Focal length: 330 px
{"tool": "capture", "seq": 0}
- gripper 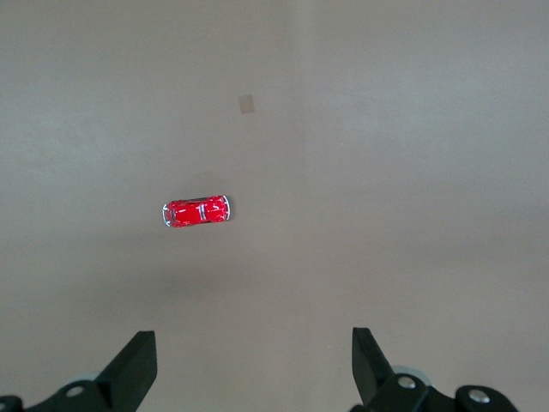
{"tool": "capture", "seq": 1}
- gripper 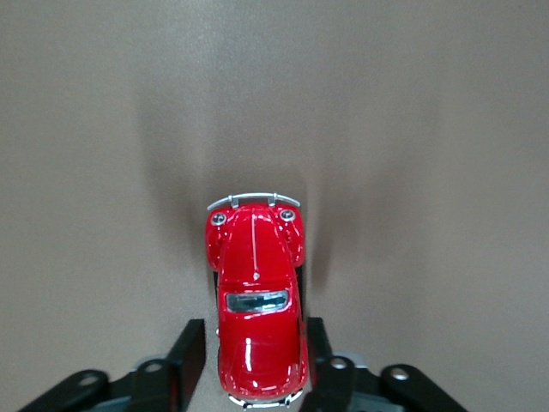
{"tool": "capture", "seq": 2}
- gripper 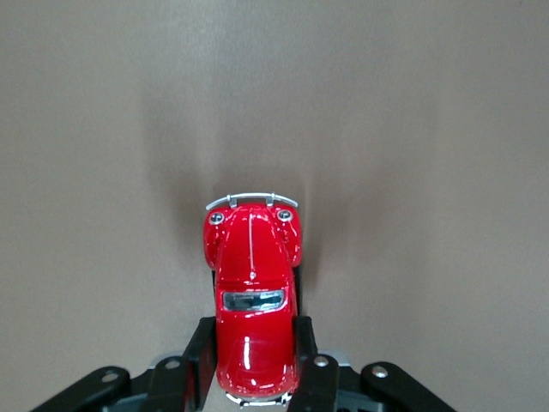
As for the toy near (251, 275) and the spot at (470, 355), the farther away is the spot at (470, 355).
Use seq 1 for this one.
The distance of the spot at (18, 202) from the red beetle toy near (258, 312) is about five inches.
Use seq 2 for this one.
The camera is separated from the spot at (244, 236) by five inches.
